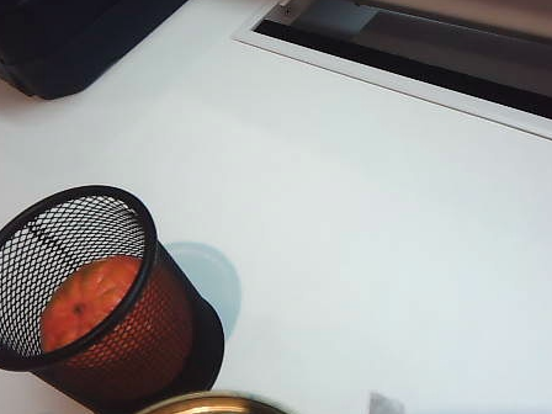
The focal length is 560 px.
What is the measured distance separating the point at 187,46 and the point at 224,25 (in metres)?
0.038

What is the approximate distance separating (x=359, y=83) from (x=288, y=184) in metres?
0.098

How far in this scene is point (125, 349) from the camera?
234mm

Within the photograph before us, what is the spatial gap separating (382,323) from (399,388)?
0.035 m

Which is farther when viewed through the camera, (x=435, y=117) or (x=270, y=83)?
(x=270, y=83)

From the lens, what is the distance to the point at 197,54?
487 mm

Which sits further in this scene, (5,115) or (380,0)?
(5,115)

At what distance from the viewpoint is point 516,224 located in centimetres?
30.3

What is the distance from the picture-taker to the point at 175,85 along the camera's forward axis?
18.46 inches

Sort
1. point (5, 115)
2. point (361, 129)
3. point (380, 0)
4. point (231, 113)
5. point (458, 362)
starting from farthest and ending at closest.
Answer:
1. point (5, 115)
2. point (380, 0)
3. point (231, 113)
4. point (361, 129)
5. point (458, 362)

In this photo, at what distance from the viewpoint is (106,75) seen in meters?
0.507

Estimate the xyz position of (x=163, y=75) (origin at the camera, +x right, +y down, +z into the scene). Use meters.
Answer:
(-0.097, -0.112, 0.482)

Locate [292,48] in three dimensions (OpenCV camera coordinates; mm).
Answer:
(13, -127, 453)

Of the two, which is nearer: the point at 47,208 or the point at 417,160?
the point at 47,208

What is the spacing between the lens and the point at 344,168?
362mm

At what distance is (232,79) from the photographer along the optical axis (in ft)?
1.484

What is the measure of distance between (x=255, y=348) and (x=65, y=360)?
11.3cm

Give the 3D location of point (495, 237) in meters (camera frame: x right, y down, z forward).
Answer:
(0.118, 0.016, 0.302)

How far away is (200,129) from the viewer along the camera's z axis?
16.75 inches

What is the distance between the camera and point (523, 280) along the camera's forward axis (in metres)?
0.283

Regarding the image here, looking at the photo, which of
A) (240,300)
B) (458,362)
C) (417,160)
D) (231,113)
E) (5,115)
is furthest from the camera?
(5,115)

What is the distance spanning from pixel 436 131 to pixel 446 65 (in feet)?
0.202

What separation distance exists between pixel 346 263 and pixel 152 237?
124mm
